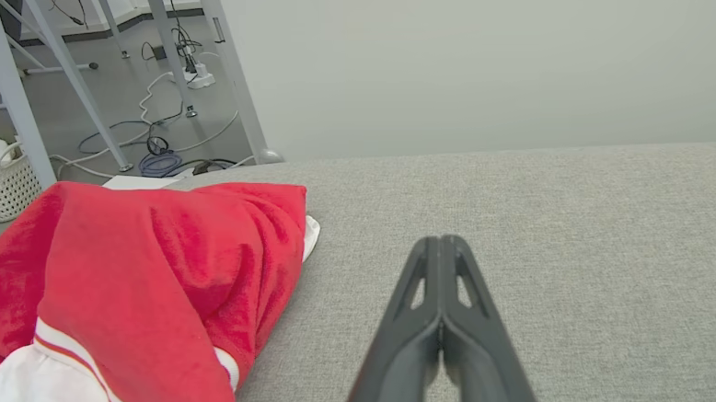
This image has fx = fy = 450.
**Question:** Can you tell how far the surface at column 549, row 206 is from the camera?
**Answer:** 341 millimetres.

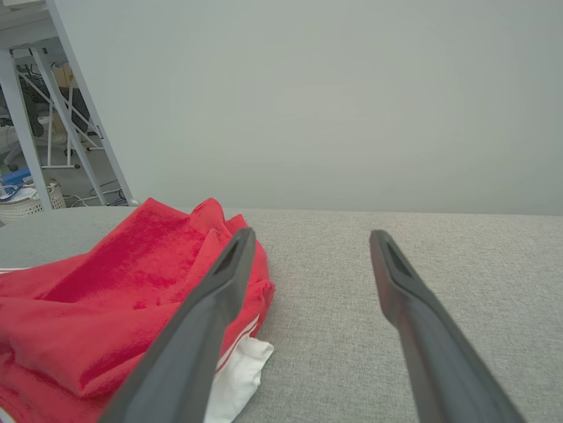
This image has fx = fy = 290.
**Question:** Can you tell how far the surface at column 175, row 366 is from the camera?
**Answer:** 62 millimetres.

